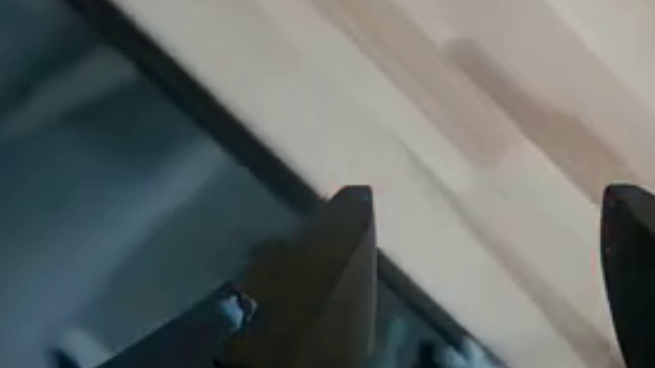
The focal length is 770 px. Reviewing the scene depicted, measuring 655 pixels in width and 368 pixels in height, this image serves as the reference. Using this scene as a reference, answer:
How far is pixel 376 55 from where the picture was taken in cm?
29.7

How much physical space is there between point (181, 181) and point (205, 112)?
42mm

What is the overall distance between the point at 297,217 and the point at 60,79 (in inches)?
4.88

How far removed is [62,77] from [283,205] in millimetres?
115

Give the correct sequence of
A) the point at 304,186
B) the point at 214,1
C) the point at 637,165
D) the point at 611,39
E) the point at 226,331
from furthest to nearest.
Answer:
the point at 304,186
the point at 214,1
the point at 637,165
the point at 611,39
the point at 226,331

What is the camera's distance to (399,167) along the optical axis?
1.065 ft

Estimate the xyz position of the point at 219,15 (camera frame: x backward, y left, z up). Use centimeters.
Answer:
(-31.6, 4.3, 6.9)

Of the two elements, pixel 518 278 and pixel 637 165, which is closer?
pixel 637 165

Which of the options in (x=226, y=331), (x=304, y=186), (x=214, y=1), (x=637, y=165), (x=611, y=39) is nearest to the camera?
(x=226, y=331)

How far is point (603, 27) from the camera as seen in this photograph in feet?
0.826

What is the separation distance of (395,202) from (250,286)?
0.866ft

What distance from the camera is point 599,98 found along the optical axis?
0.881 ft

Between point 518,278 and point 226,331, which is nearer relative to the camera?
point 226,331

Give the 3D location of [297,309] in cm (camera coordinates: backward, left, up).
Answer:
(-7.1, 0.2, -1.1)

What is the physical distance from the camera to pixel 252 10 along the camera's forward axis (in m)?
0.308

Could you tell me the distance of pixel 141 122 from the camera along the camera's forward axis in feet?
1.203

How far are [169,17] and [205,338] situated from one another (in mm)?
279

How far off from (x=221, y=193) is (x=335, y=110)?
8.2 cm

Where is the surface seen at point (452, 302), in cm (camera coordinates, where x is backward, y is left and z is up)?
(-36.0, -5.8, -5.4)

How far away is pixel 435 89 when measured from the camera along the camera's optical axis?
0.967ft

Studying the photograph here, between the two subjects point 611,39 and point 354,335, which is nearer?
point 354,335

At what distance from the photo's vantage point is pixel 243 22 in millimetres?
313

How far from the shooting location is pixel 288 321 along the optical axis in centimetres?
6.9
